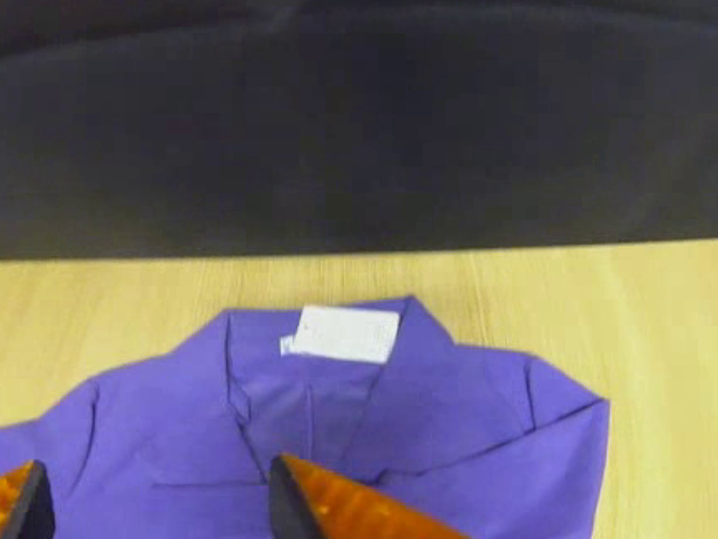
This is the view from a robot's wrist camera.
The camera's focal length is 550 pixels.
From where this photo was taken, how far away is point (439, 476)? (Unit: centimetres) 38.4
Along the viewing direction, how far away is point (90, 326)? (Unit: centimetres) 48.3
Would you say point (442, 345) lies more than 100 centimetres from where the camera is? No
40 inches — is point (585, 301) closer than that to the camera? Yes
